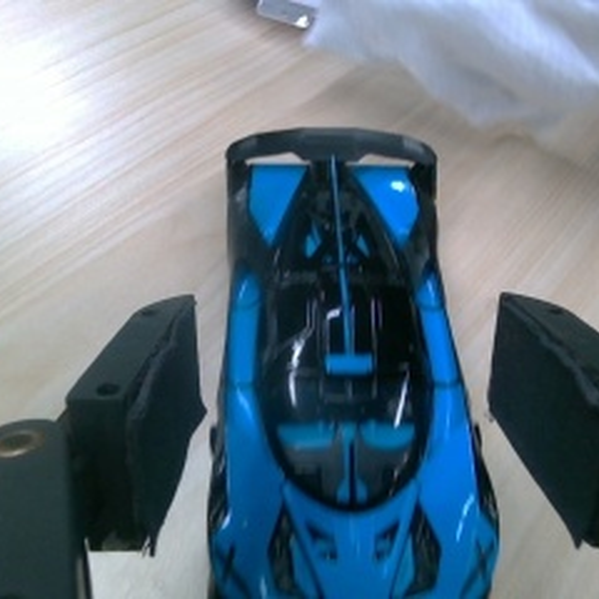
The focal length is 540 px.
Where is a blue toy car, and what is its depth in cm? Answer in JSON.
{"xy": [350, 515], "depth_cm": 12.5}
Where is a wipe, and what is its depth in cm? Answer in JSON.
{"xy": [525, 61], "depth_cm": 18.2}
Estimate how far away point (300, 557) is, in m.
0.121
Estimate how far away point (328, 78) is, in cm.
25.2
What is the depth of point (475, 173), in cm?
22.2
